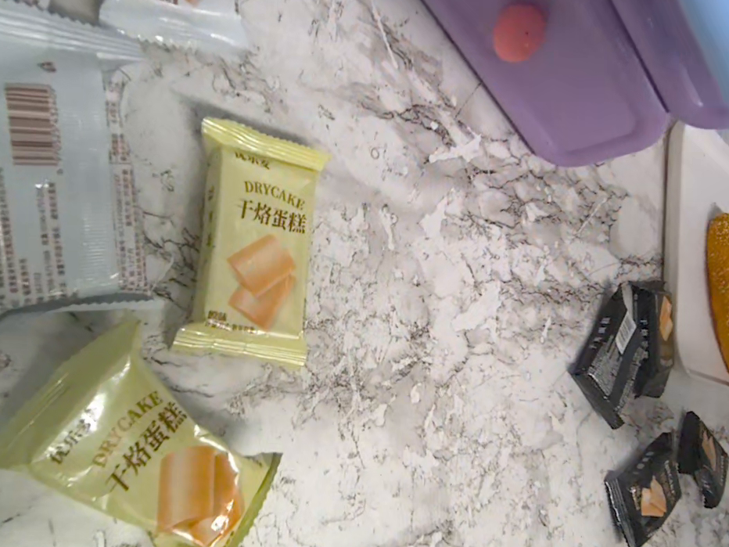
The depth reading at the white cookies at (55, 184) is 6 inches.
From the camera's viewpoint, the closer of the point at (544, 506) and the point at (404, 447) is the point at (404, 447).
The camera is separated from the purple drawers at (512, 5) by 10 inches.
